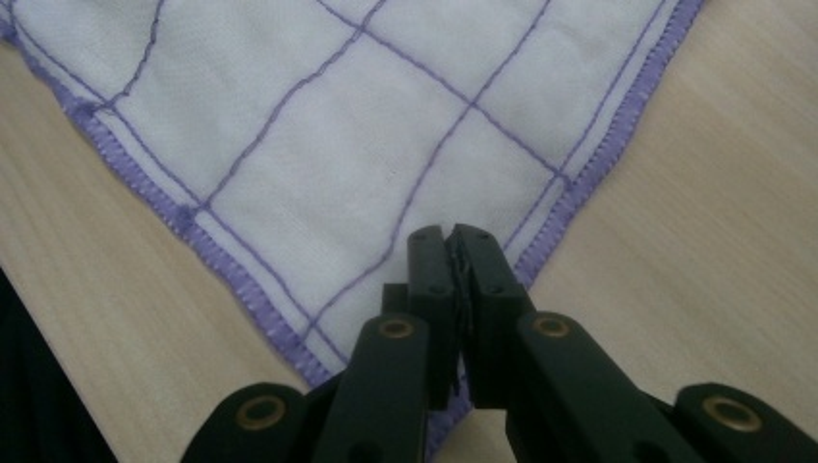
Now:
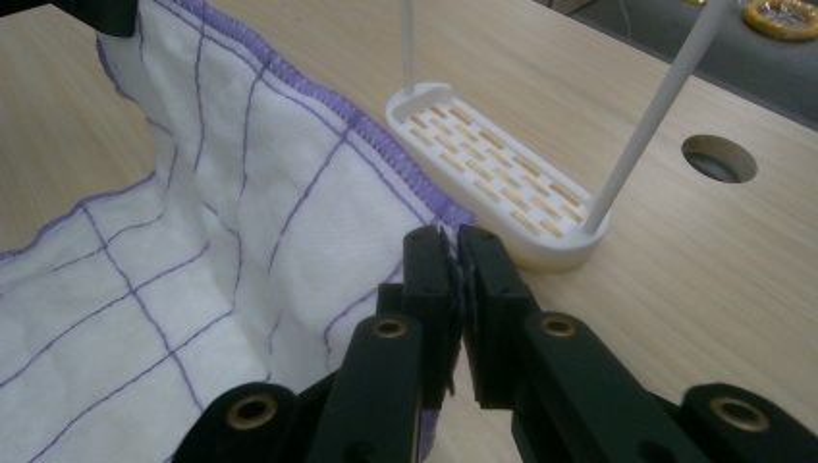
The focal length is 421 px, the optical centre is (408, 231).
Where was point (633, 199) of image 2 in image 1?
out of view
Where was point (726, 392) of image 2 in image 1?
on the gripper
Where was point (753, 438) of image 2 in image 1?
on the gripper
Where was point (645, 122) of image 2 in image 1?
out of view
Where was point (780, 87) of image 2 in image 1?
out of view
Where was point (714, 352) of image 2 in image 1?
out of view
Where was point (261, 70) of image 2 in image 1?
out of view
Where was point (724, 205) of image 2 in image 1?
out of view
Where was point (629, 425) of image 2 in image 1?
on the gripper
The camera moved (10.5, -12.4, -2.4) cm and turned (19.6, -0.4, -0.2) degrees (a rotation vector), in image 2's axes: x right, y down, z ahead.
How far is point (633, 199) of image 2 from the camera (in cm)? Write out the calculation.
Match in image 1: out of view, so can't triangulate
Estimated depth ≈ 27.4 cm
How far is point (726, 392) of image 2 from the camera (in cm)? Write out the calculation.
Match in image 1: it moves with the camera, so can't triangulate
Estimated depth ≈ 5.6 cm
